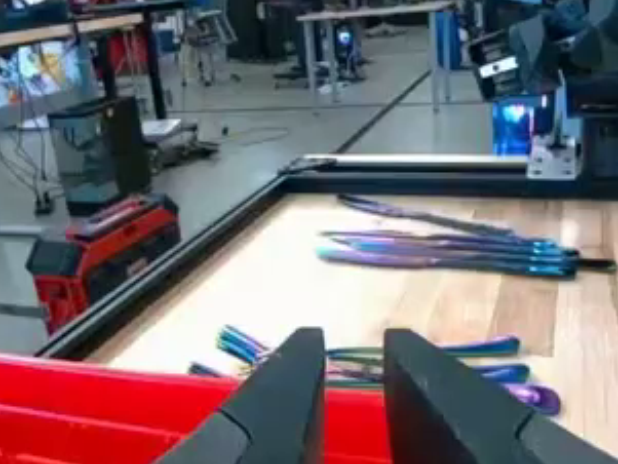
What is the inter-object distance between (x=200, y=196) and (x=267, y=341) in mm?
3226

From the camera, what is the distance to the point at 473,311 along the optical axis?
0.529 m

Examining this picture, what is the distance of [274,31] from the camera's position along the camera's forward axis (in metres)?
5.506

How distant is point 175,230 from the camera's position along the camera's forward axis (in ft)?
7.909

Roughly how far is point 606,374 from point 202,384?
284 mm

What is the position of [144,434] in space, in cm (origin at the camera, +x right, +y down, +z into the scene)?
(-7.2, 8.9, 28.9)

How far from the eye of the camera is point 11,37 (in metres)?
3.214

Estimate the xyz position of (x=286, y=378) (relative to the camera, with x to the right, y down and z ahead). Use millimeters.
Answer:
(-3, 18, 82)

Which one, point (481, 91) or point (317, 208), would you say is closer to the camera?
point (481, 91)

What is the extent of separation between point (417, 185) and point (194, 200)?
9.483ft

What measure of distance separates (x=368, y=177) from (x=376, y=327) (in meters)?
0.367

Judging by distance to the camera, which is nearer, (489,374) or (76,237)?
(489,374)

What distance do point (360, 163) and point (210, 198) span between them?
2768 mm

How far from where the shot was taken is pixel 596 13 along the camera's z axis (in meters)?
0.532

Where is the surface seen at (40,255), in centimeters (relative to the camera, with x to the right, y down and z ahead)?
(-81.6, 7.2, 200.0)

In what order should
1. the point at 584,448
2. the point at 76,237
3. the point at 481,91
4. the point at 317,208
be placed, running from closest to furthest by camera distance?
the point at 584,448 < the point at 481,91 < the point at 317,208 < the point at 76,237

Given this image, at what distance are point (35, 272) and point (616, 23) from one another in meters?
1.844

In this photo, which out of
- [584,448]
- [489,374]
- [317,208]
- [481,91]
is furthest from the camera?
[317,208]

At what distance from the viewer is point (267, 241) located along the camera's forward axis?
0.720 meters

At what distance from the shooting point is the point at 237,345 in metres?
0.504

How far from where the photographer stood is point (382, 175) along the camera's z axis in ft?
2.785

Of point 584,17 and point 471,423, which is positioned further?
point 584,17

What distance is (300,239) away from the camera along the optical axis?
2.353 ft
